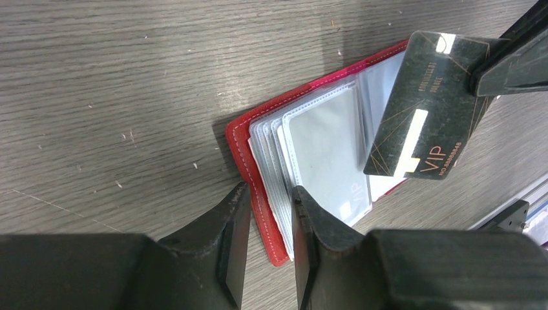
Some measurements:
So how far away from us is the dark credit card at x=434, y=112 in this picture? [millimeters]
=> 147 millimeters
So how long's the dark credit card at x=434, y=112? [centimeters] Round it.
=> 8 centimeters
